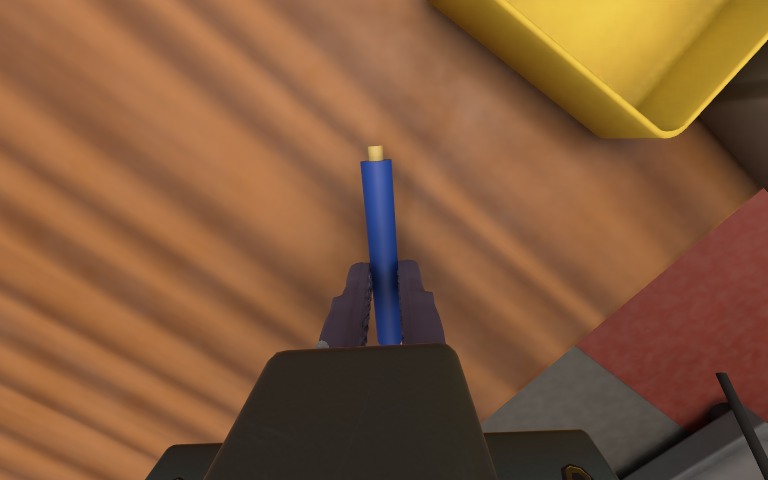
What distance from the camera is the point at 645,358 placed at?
1151 millimetres

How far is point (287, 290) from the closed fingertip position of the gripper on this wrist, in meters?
0.09

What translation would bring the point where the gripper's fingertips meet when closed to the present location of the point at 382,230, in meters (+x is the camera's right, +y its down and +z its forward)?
(-0.001, -0.025, -0.015)

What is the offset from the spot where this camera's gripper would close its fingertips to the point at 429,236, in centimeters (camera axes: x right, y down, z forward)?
(3.0, -2.2, 3.1)

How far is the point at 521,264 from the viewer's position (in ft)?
0.67

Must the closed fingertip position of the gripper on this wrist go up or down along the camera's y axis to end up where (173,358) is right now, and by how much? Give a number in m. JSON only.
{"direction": "down", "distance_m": 0.075}

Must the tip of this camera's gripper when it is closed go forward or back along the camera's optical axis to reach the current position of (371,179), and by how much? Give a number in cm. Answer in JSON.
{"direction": "back", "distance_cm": 2.3}

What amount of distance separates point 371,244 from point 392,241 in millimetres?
11

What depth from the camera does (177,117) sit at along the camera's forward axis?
176 millimetres

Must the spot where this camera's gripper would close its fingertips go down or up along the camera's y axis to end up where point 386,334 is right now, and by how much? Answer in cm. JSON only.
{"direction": "down", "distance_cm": 3.6}

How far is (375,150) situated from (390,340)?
10.8 cm

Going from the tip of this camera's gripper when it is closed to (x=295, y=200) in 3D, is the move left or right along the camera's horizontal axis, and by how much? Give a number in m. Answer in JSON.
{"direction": "left", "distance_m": 0.058}

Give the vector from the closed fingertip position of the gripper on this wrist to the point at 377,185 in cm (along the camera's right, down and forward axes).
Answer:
(-0.4, -4.7, -2.3)

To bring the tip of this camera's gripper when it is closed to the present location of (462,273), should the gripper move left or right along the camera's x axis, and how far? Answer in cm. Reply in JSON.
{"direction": "right", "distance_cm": 5.5}

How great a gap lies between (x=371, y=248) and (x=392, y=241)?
0.47 inches

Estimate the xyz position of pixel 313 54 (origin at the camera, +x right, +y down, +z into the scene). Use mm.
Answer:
(-39, -104, 164)

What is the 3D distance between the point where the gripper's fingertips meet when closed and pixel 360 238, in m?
0.04

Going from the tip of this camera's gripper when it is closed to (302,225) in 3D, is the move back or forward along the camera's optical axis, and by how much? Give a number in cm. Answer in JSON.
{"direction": "forward", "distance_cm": 3.0}

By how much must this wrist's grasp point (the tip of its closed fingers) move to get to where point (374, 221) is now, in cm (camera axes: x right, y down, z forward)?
(-0.5, -2.9, -1.6)

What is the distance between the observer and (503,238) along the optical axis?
0.20 metres
